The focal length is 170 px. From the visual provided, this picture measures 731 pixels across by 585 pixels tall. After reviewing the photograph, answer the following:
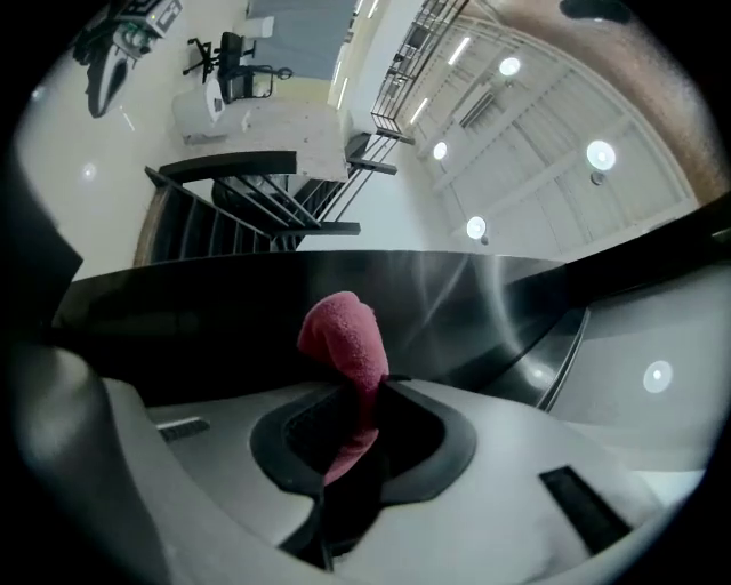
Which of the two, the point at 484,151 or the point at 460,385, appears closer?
the point at 460,385

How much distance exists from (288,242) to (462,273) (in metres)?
3.132

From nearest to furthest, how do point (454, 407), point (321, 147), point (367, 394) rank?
point (454, 407) < point (367, 394) < point (321, 147)

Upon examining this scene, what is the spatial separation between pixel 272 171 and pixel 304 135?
797 mm

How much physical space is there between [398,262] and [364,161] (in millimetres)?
3313

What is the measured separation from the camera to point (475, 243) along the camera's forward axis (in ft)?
13.053

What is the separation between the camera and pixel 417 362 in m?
0.191

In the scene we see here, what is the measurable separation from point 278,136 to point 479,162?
4530mm

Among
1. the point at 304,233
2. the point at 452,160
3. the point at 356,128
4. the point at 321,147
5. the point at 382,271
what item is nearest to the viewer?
the point at 382,271

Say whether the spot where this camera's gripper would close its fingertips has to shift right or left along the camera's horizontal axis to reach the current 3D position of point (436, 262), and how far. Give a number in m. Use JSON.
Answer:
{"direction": "right", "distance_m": 0.105}

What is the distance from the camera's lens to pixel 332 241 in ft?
10.856

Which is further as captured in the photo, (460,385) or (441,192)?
(441,192)

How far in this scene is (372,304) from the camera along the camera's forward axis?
18.8cm

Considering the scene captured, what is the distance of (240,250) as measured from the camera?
1.621 metres

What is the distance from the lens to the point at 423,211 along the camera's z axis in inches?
169.06

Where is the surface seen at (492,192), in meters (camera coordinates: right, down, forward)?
(2.957, -2.247, 3.246)

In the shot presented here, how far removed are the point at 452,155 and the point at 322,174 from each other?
4.485 metres

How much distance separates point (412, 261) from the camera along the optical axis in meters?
0.217

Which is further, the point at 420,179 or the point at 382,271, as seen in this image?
the point at 420,179

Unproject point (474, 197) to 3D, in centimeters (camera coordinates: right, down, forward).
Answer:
(272.8, -231.2, 370.1)

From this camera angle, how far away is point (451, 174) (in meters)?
4.011

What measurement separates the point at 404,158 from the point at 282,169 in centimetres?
478.5

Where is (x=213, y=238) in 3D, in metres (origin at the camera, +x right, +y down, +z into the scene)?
(-1.415, -0.450, 1.230)

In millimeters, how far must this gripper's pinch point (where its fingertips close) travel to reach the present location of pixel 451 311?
173

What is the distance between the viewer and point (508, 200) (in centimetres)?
287.6

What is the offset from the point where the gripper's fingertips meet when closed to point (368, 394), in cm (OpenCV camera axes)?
(0.7, 1.1, -1.4)

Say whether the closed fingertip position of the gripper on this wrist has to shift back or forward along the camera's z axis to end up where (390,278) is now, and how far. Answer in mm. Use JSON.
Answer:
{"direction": "forward", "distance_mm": 95}
